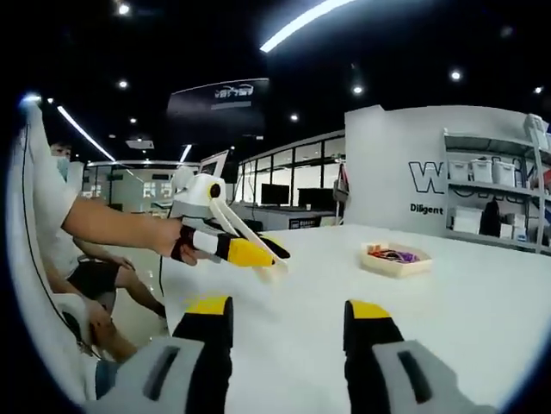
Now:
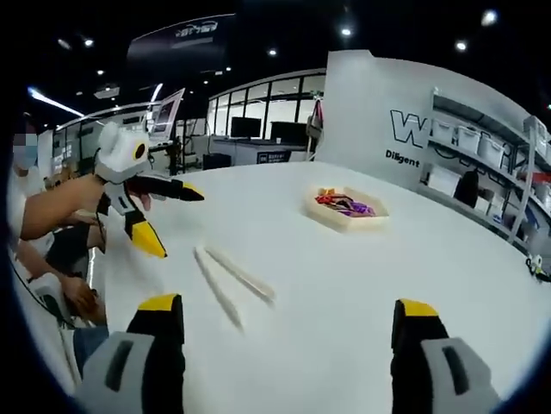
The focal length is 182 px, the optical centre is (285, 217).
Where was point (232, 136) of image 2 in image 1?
[262, 203]
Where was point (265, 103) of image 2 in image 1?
[290, 169]
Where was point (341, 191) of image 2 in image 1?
[386, 246]
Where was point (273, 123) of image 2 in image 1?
[300, 190]
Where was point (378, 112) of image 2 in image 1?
[397, 167]
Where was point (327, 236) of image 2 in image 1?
[386, 283]
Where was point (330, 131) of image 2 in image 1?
[355, 193]
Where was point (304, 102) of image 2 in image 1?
[327, 166]
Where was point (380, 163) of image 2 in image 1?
[407, 218]
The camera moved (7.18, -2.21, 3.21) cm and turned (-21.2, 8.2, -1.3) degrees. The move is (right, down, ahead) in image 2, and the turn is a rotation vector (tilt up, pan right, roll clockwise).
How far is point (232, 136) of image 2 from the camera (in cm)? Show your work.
In image 1: (262, 203)
Lens distortion: too large to triangulate
Estimated depth ≈ 243.2 cm
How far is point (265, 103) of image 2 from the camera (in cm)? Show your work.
In image 1: (290, 169)
Lens distortion: too large to triangulate
Estimated depth ≈ 377.1 cm
